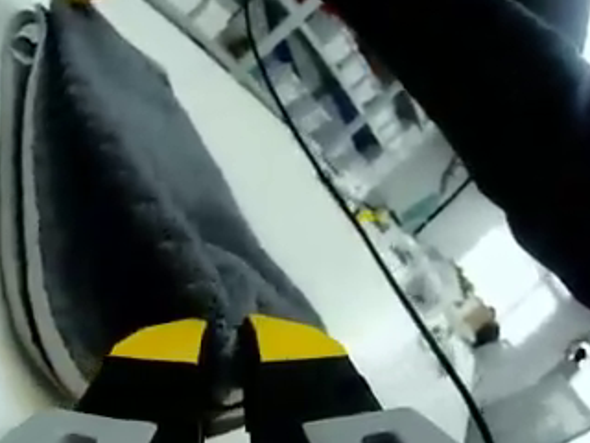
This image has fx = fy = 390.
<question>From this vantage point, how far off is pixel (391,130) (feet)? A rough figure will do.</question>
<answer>Somewhere near 15 ft.</answer>
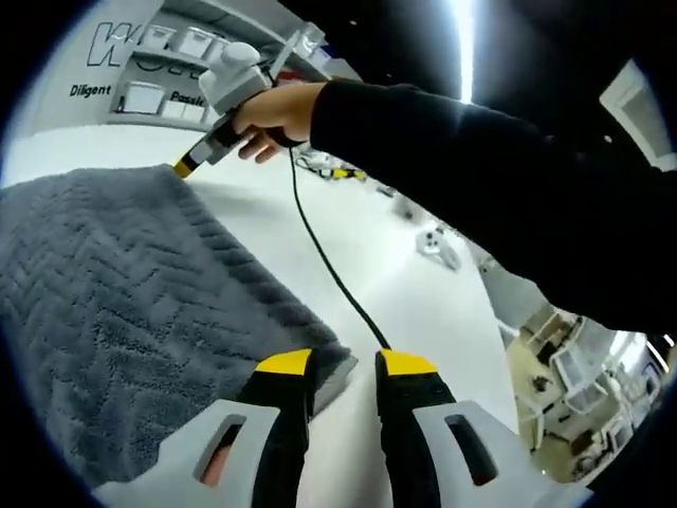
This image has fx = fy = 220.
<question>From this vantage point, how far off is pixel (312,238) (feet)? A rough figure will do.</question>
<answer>Somewhere near 1 ft.</answer>
